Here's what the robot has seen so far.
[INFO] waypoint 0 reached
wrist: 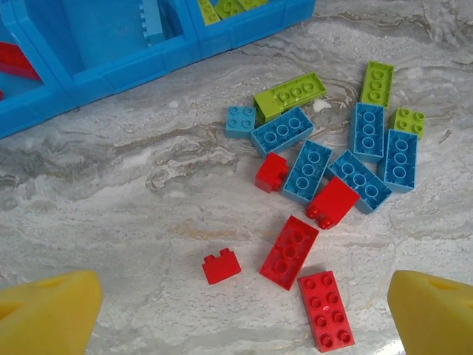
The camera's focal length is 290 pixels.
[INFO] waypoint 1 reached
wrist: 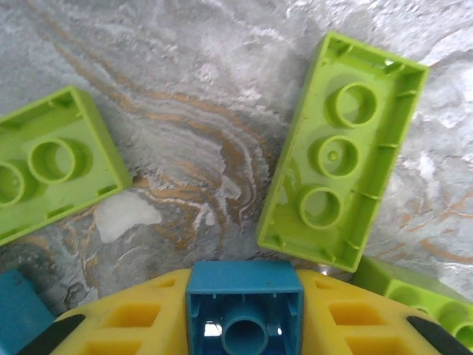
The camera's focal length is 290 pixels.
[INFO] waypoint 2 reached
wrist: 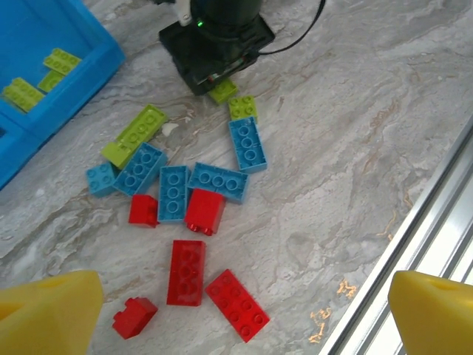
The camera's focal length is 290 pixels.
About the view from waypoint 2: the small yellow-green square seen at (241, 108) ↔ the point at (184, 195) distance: 126 millimeters
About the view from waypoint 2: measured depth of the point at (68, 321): 78 millimeters
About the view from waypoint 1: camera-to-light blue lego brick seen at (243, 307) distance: 79 millimeters
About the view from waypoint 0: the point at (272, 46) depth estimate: 384 millimeters
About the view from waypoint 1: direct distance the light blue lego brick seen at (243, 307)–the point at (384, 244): 56 millimeters
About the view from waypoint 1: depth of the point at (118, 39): 90 millimeters
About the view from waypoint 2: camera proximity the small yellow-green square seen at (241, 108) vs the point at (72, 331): the point at (72, 331)
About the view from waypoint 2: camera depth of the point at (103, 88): 407 millimeters
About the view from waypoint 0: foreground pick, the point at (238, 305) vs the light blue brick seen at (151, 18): the point at (238, 305)
